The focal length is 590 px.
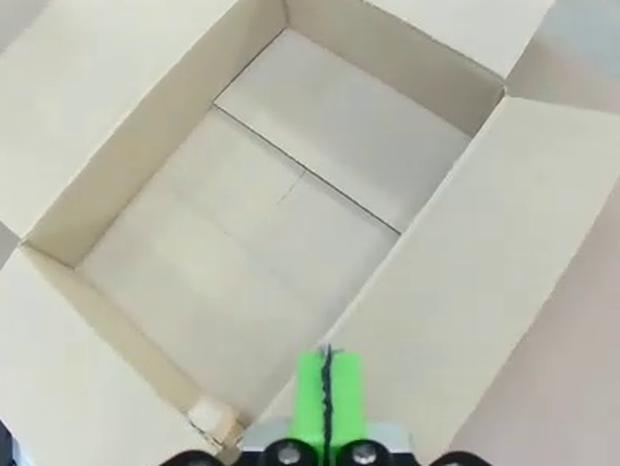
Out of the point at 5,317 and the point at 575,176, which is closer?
the point at 575,176

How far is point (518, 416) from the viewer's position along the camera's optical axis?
461mm

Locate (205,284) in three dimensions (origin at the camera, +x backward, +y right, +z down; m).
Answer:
(-0.526, -0.096, 0.048)

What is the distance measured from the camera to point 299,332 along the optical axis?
0.50 m

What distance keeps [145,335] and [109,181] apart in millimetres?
147

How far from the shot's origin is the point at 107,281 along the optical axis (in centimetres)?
53.7

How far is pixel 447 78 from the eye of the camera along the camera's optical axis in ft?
1.62

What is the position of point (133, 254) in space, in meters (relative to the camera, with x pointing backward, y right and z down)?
(-0.543, -0.170, 0.021)

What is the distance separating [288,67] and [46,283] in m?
0.33

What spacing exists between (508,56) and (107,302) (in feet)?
1.38

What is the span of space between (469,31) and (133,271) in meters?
0.38

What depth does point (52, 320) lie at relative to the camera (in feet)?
1.38

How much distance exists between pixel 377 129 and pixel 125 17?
260 mm

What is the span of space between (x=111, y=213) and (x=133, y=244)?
0.04 meters

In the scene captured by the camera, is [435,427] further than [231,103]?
No

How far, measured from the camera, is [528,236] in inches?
13.92

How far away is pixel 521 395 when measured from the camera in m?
0.47

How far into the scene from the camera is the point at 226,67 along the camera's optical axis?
56.1cm

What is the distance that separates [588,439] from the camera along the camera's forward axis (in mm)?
445

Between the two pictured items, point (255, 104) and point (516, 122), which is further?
point (255, 104)

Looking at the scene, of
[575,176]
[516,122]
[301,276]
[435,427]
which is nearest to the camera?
[435,427]

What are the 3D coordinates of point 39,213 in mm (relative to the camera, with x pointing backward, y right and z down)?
(-458, -231, -16)

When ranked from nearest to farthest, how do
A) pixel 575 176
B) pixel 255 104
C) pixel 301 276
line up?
pixel 575 176
pixel 301 276
pixel 255 104
